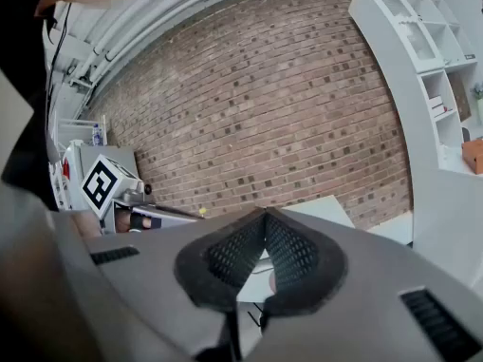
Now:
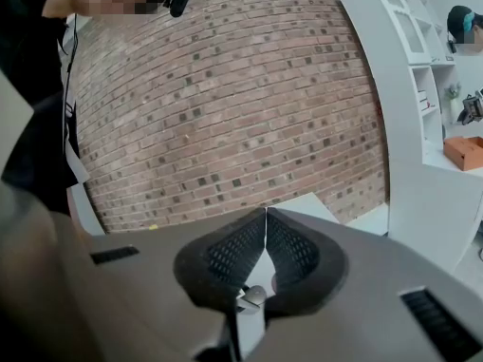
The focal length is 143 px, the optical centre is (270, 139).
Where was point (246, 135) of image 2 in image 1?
[276, 144]
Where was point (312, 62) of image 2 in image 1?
[331, 80]
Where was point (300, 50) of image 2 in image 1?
[319, 71]
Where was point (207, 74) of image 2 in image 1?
[245, 97]
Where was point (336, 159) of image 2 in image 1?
[356, 165]
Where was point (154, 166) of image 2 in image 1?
[203, 168]
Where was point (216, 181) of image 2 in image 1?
[252, 181]
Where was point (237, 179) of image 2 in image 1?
[269, 180]
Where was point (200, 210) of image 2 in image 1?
[237, 205]
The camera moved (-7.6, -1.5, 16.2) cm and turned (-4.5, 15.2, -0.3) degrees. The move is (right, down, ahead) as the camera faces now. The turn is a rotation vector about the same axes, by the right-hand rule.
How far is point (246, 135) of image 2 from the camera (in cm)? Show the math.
Match in image 1: (276, 144)
Lens distortion: small
Corrected for the turn = (276, 144) rotated by (4.5, -15.2, 0.3) degrees = (237, 133)
Parallax in x = 237 - 246 = -9 px, too small to triangulate
Depth ~ 71.9 cm
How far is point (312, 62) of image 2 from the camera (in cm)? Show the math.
Match in image 1: (331, 80)
Lens distortion: too large to triangulate
Depth ~ 73.2 cm
